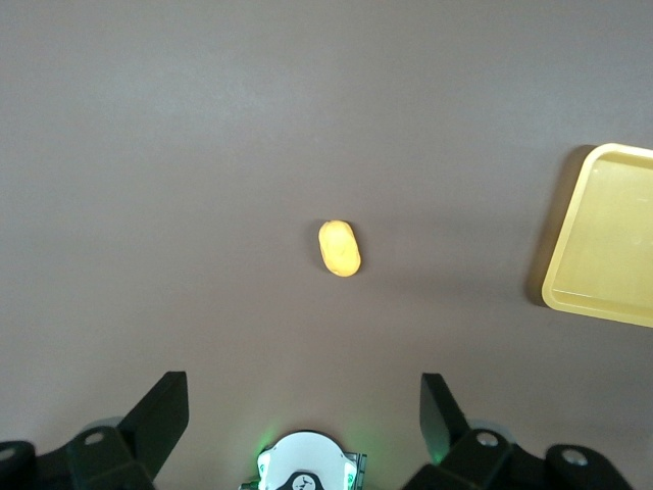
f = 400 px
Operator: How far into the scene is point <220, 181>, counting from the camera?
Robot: I'd say 62.0 cm.
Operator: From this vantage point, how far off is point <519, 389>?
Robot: About 68.0 cm from the camera.
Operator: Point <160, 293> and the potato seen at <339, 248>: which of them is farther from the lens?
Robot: I'd go with point <160, 293>.
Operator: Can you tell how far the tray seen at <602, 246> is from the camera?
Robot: Around 61.3 cm.
